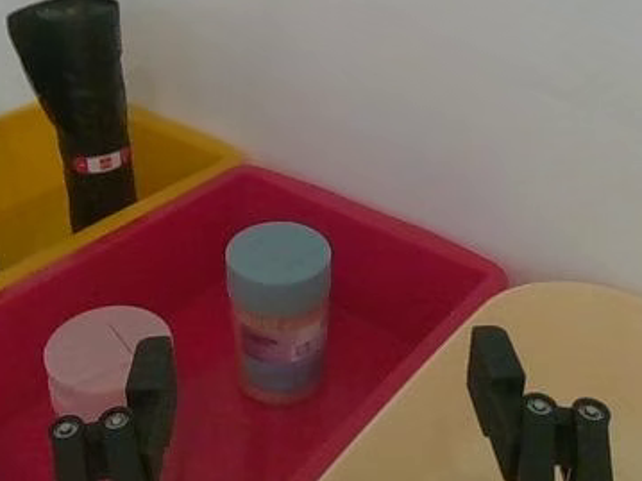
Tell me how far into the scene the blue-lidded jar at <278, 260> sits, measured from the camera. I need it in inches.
It's 12.5 in away.
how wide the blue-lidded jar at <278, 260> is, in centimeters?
Looks like 4.3 cm.
